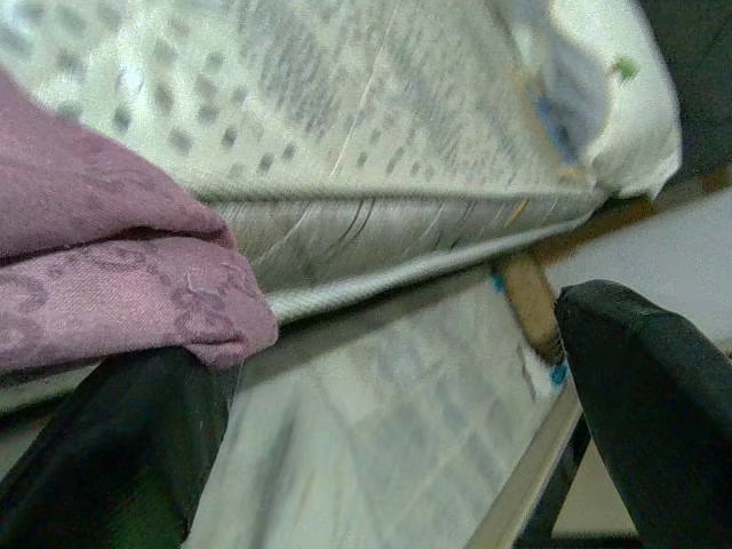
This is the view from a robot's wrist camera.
How far into the scene is point (652, 106), counting from the camera? Measure in cm. Answer in a sentence.
I'd estimate 86.8 cm.

How far from point (566, 143) is point (485, 94)? Measure in cm. Tell me briefly.
Looks like 31.7 cm.

Quick one: how much further out is point (485, 94) than point (166, 223)? Measure in cm. Tell me briefly.
Approximately 47.9 cm.

Tell me which of point (293, 455) and point (380, 129) sits nearer to the lens. Answer in a sentence.
It's point (380, 129).

I want the one farther from the camera, point (262, 526) or point (566, 143). Answer in a sentence.
Point (566, 143) is further away.

dist point (293, 455) to point (652, 106)? Measure in cm. Tell me briefly.
approx 88.8 cm

How far apart are point (262, 526) and point (380, 129) in real space, point to point? Measure in cm. Tell me briefly.
About 58.7 cm apart.

